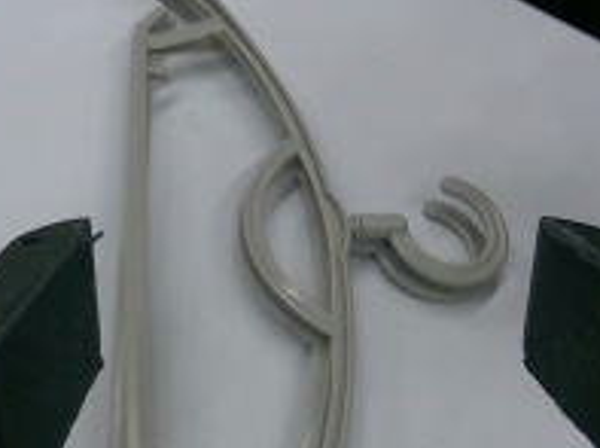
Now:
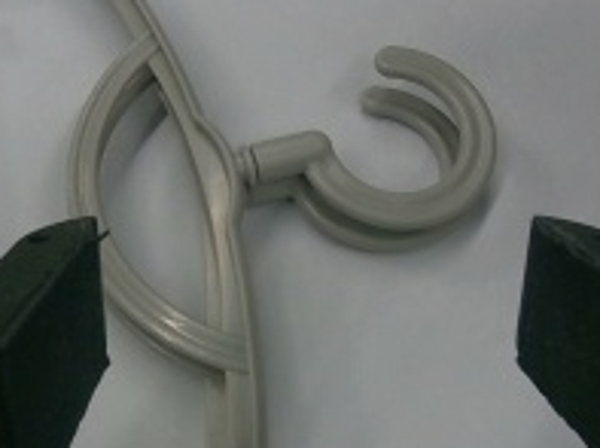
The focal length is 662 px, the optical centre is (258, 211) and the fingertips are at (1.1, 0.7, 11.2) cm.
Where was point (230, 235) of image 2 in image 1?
[342, 262]
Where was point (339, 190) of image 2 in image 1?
[409, 253]
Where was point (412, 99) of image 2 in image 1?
[457, 213]
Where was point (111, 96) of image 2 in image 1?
[271, 167]
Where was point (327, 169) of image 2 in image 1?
[403, 238]
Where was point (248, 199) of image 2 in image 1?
[351, 248]
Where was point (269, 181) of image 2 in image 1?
[367, 239]
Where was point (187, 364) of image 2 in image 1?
[304, 333]
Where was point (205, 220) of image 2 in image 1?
[324, 252]
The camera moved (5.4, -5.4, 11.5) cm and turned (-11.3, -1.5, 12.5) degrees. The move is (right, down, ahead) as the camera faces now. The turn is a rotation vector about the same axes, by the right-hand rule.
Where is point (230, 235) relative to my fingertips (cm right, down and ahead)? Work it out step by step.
Match in image 1: (342, 262)
Lens distortion: small
Without the rotation = (342, 262) rotated by (11.3, 1.5, -12.5) degrees = (355, 110)
Shift in x = 355 − 230 = 125 px
Pixels from centre = 355 − 258 = 97 px
Depth = (focal length × move right − pixels from centre × move ahead) ÷ shift = (662 × 5.4 − 97 × 11.5) ÷ 125 = (3574.8 − 1115.5) ÷ 125 = 2459.3 ÷ 125 = 19.7 cm
Right of the camera = (x − centre x) × depth ÷ focal length = (230 − 258) × 19.7 ÷ 662 = -0.8 cm
Down from the camera = (y − centre y) × depth ÷ focal length = (235 − 211) × 19.7 ÷ 662 = 0.7 cm
From the fingertips = (right, down, depth) − fingertips = (-0.8, 0.7, 19.7) − (1.1, 0.7, 11.2) = (-1.9, 0.0, 8.5) cm
Between the fingers? no
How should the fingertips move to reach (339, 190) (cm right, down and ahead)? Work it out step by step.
Match in image 1: (409, 253)
Lens distortion: small
Without the rotation = (409, 253) rotated by (11.3, 1.5, -12.5) degrees = (420, 86)
Shift in y = 86 − 190 = -104 px
Pixels from centre = 86 − 211 = -125 px
Depth = (focal length × move down − pixels from centre × move ahead) ÷ shift = (662 × (-5.4) − (-125) × 11.5) ÷ (-104) = (-3574.8 − (-1437.5)) ÷ (-104) = -2137.3 ÷ (-104) = 20.6 cm
Right of the camera = (x − centre x) × depth ÷ focal length = (339 − 258) × 20.6 ÷ 662 = 2.5 cm
Down from the camera = (y − centre y) × depth ÷ focal length = (190 − 211) × 20.6 ÷ 662 = -0.7 cm
From the fingertips = (right, down, depth) − fingertips = (2.5, -0.7, 20.6) − (1.1, 0.7, 11.2) = (1.4, -1.4, 9.4) cm
Between the fingers? no
